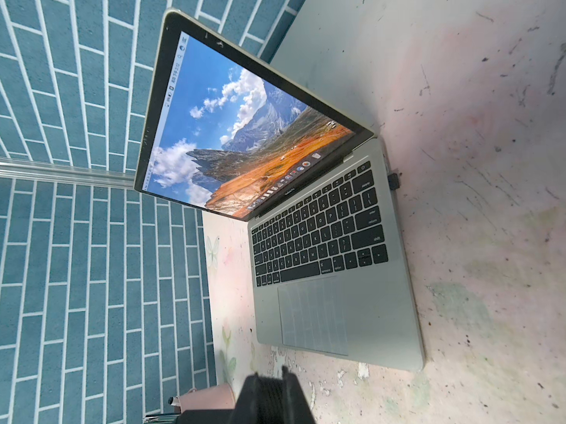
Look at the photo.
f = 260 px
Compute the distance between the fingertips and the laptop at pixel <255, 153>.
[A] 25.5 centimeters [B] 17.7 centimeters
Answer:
[A] 25.5 centimeters
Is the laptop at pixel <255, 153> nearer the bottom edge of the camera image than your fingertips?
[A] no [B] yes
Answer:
[A] no
